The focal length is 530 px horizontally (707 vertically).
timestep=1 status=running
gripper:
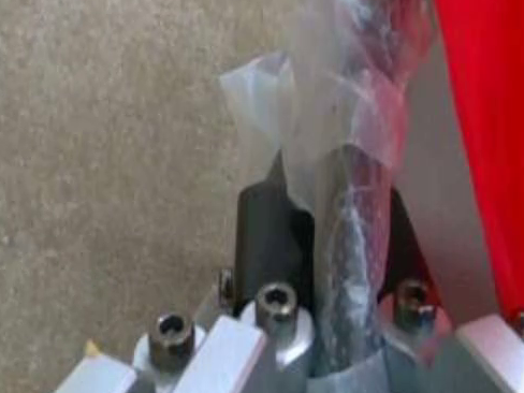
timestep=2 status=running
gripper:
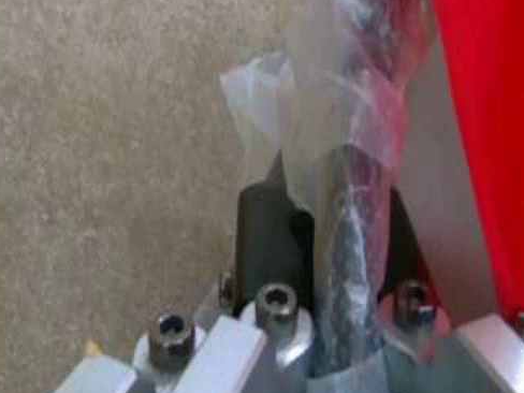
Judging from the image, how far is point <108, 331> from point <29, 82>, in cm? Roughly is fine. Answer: 17 centimetres
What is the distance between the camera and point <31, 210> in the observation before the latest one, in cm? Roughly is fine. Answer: 40 centimetres
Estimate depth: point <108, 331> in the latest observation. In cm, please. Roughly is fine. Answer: 37 centimetres
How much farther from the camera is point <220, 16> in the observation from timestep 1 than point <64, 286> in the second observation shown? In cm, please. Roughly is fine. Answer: 14 centimetres
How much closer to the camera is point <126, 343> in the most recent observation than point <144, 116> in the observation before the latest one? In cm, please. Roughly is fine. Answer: 9 centimetres
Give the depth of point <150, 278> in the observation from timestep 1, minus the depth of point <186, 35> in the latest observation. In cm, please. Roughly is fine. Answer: -6 centimetres
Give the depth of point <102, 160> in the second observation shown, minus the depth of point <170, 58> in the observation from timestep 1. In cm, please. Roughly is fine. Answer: -7 centimetres
